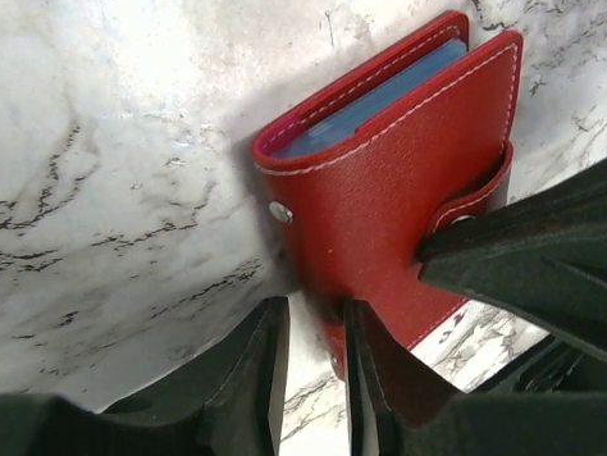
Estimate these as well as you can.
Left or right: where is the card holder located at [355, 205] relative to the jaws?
right
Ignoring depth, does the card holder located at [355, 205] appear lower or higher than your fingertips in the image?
higher
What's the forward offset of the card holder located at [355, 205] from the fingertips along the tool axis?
0.005 m
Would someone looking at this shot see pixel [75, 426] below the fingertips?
yes
